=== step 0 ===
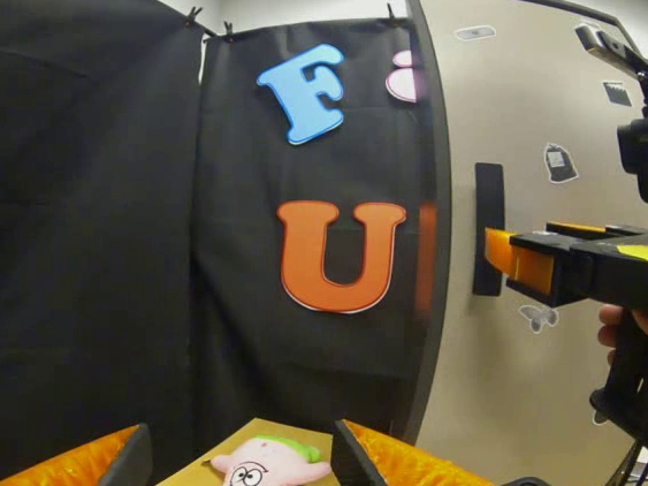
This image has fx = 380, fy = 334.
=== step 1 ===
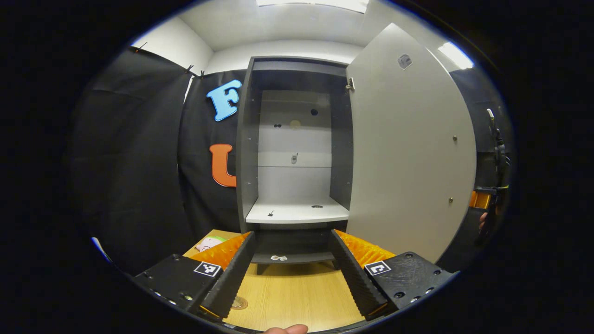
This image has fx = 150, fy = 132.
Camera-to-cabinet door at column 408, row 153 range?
It's roughly 8.5 in from the lens.
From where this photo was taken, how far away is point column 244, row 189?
Roughly 16.3 in from the viewpoint.
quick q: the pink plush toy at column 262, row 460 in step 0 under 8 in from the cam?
No.
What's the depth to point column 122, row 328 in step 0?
It's roughly 29.1 in from the lens.
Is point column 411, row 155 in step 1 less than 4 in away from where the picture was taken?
No.
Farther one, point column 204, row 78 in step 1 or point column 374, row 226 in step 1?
Probably point column 204, row 78 in step 1.
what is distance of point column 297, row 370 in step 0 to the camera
34.7 in from the camera.
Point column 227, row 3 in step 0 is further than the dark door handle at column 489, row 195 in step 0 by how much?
Roughly 31.2 in.
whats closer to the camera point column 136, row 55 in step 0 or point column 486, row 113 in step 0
Point column 486, row 113 in step 0, it seems.
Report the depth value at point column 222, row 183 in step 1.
Roughly 33.5 in from the viewpoint.
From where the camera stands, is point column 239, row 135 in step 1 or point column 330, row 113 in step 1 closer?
point column 239, row 135 in step 1
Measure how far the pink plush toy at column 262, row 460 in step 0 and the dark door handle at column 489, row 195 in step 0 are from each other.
Estimated: 21.1 in.
